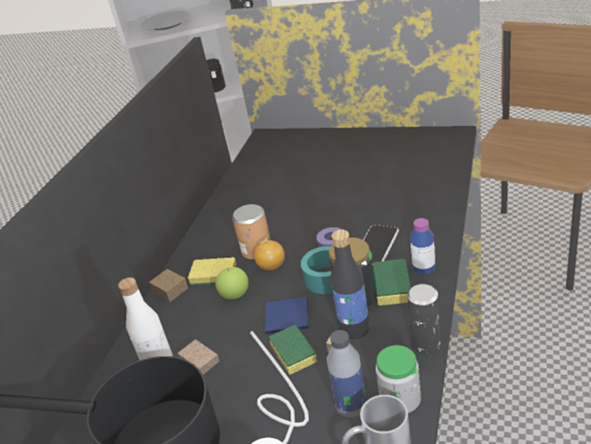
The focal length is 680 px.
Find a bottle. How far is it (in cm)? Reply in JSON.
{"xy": [345, 376], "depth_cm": 110.2}
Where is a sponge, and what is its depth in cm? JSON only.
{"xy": [391, 281], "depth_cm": 138.4}
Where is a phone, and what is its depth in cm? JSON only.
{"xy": [380, 240], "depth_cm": 153.7}
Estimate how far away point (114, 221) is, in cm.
160.2
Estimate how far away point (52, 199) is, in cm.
138.7
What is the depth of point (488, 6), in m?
5.054
